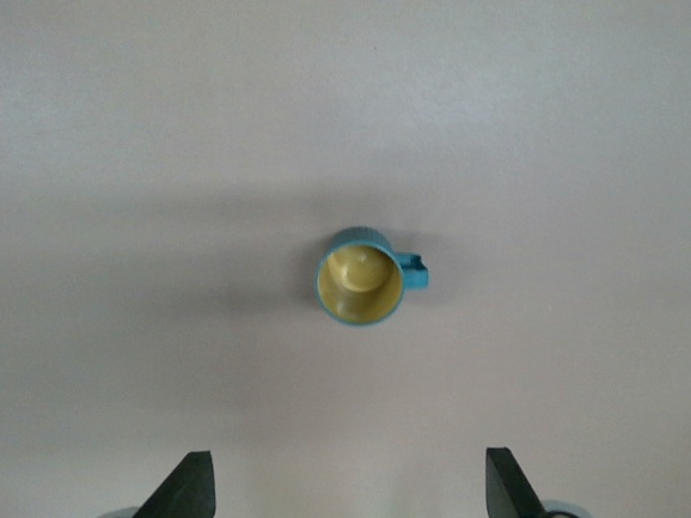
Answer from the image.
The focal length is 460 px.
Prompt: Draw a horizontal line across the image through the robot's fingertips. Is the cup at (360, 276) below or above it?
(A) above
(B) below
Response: A

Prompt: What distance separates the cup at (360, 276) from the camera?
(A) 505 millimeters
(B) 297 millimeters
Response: A

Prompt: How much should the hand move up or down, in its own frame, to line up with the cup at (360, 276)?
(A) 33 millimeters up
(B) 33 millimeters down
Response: A

